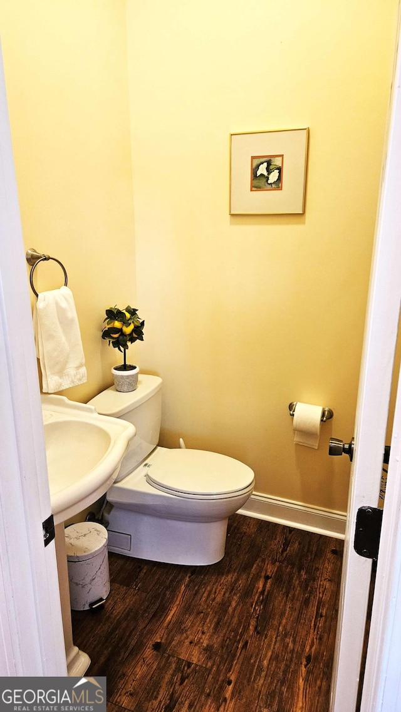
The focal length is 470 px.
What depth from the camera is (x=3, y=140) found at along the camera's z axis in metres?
0.66

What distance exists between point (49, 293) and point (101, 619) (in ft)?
4.02

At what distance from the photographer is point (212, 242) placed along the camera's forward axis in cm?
217

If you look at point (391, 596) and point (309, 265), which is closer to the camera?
point (391, 596)

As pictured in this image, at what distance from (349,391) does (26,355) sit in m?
1.63

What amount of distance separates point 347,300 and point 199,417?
929 millimetres

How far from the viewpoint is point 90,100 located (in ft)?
6.18

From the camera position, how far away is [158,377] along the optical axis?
2.33 m

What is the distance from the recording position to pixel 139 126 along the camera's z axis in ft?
7.11

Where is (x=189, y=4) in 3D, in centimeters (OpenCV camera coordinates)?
(-4, -144, 194)

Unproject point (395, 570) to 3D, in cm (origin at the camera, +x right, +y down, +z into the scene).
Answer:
(25, 28, 61)

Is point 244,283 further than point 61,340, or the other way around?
point 244,283

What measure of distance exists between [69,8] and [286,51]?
2.69 feet

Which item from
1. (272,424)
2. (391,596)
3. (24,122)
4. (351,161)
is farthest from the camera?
(272,424)

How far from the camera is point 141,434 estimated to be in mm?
2105

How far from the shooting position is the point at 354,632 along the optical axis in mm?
779

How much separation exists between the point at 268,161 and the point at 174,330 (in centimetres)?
88

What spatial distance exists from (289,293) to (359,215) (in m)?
0.42

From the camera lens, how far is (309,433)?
2.12m

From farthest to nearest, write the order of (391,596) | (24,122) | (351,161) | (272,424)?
1. (272,424)
2. (351,161)
3. (24,122)
4. (391,596)

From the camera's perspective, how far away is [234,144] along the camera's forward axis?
2.01m

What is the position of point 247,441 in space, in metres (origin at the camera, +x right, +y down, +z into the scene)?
(0.23, 0.42, 2.35)

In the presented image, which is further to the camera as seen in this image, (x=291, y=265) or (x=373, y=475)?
(x=291, y=265)
